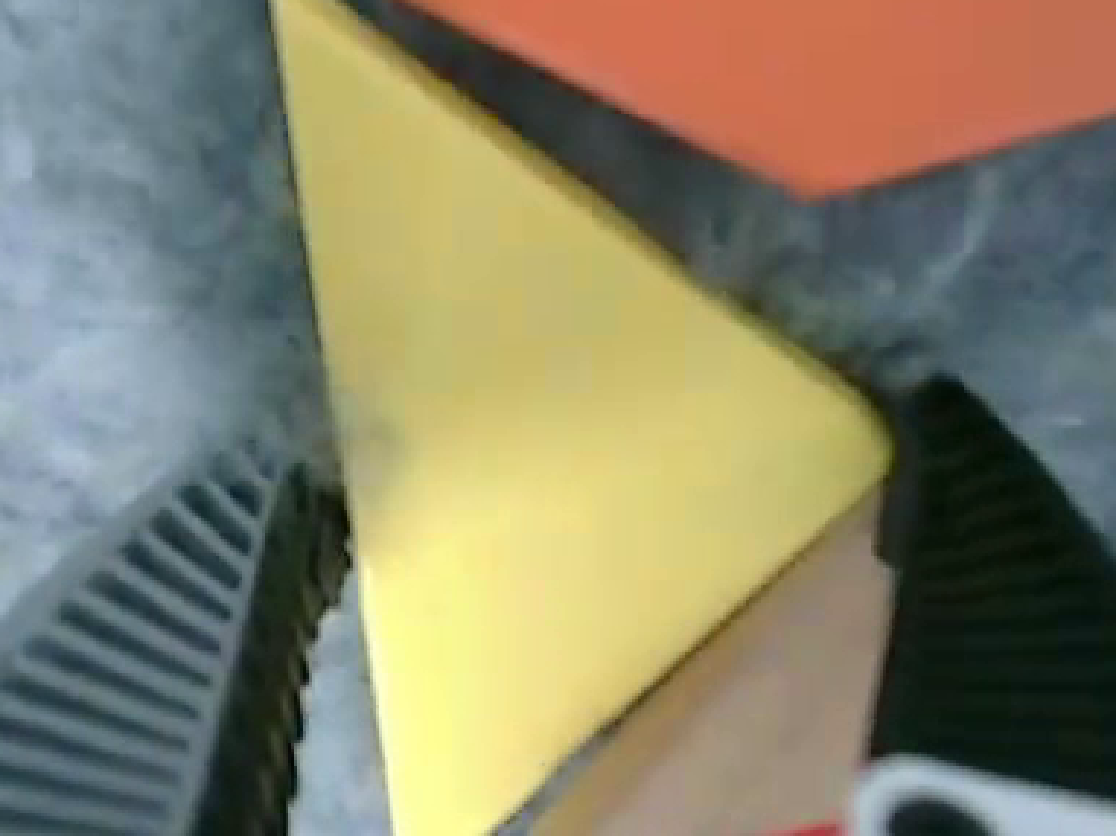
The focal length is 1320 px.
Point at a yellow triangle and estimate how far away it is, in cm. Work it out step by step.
Position in the image: (587, 455)
Opposite edges: (339, 430), (812, 360)
Size in pixels = √((812 - 339)² + (430 - 360)²) = 478 px
Physical size ≈ 3.8 cm
Distance from the camera = focal length · physical size / size in pixels = 1320 · 3.8 / 478 = 10.5 cm
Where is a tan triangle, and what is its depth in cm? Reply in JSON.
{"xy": [747, 747], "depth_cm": 12.5}
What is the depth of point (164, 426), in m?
0.106
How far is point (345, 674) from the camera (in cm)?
12.4
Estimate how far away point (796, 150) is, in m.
0.090
